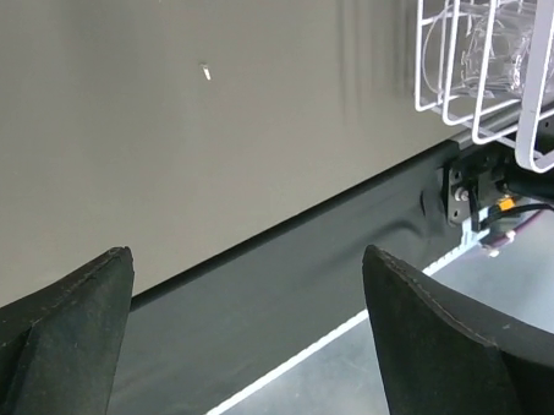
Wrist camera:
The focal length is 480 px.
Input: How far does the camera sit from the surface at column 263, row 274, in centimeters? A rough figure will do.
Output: 35 cm.
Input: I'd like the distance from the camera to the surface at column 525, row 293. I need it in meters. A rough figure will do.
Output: 0.63 m.
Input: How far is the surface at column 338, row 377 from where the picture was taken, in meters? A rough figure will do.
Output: 0.45 m.
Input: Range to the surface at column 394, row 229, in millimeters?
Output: 420 mm.
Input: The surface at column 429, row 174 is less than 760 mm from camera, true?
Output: Yes.
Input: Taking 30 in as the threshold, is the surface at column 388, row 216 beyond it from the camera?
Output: No.
